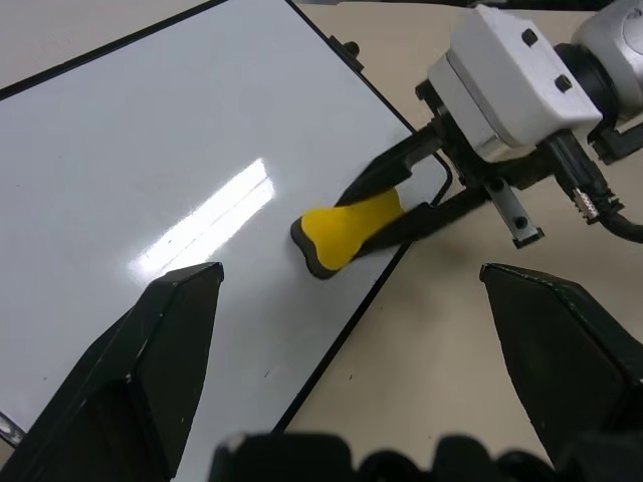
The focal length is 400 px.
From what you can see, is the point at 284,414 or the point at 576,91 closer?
the point at 576,91

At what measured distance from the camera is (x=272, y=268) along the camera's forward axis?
224mm

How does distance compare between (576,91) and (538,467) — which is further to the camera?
(576,91)

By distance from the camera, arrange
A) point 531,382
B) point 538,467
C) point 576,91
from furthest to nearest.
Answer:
point 576,91
point 531,382
point 538,467

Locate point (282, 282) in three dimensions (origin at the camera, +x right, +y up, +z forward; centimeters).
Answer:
(-2.2, -2.3, 22.4)

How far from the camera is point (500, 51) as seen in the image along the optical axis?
13.2 centimetres

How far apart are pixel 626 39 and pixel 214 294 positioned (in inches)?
7.22

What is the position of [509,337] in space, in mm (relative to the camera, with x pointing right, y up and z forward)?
(43, -22, 91)

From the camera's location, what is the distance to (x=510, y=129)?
0.451 ft

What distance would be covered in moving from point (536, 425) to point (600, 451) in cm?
2.9

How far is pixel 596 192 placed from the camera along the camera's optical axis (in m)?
0.14

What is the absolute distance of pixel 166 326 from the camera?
6.7cm

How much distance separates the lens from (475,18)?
0.13 meters

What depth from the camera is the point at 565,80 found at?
13.7 cm

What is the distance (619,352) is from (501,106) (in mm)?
100

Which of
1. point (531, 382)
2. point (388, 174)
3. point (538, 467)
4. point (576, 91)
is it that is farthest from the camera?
point (388, 174)

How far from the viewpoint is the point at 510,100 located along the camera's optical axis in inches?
5.28

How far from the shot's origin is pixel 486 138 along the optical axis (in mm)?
145

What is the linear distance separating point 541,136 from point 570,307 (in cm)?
8.8

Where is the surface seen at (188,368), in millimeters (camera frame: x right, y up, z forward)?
(-26, -24, 76)

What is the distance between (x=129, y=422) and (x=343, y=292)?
182mm

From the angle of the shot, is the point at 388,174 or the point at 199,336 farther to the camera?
the point at 388,174

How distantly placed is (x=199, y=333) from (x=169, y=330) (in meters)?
0.02
